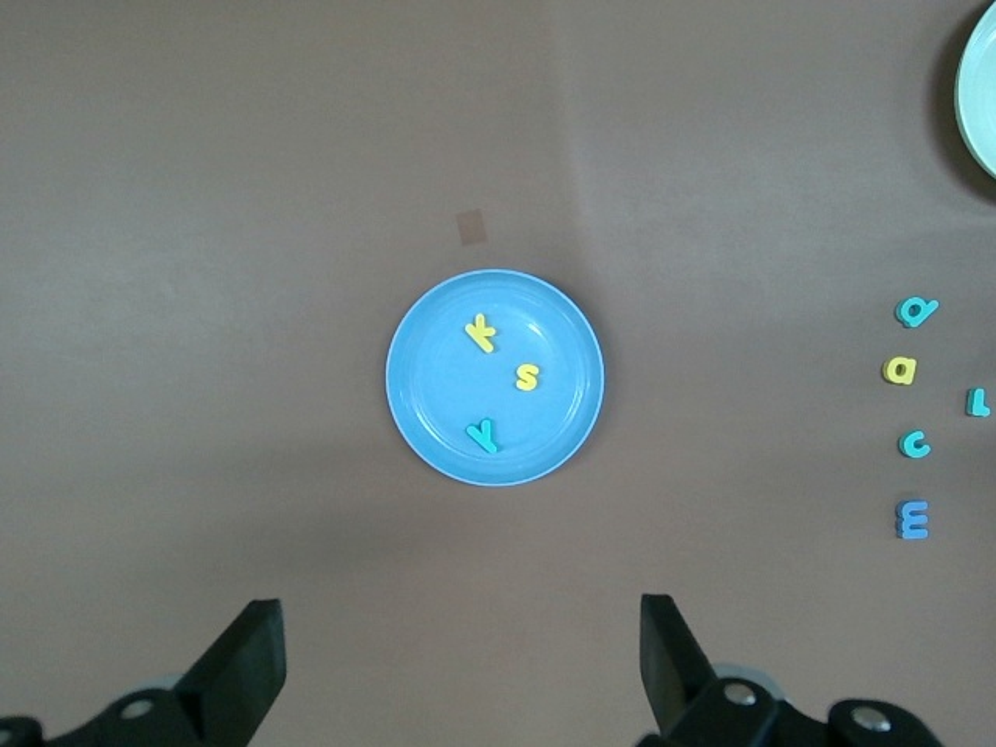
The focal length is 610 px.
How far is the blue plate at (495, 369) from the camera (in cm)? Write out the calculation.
True size: about 19.6 cm
Edges: (386, 377), (603, 377)
Size in the image = 603 - 386 = 217 px
Depth = focal length * true size / size in the image = 610 * 19.6 / 217 = 55.1 cm
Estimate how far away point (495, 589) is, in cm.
58.9
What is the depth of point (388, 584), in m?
0.591
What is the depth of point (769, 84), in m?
0.536
